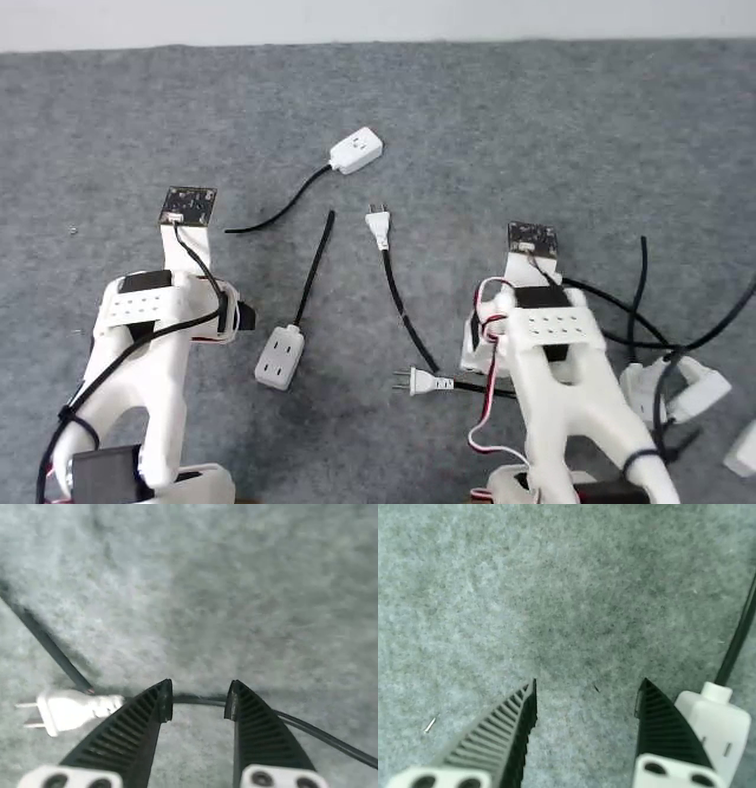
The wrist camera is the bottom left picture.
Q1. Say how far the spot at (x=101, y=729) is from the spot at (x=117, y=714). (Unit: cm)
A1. Somewhere around 0.9 centimetres.

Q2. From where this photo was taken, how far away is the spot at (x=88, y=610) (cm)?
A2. Somewhere near 12.5 centimetres.

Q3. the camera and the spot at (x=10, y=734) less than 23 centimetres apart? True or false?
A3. true

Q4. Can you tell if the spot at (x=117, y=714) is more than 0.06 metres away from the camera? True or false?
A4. true

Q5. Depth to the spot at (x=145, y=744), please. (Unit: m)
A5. About 0.093 metres from the camera.

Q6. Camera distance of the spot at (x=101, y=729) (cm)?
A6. It's roughly 9.2 centimetres from the lens.

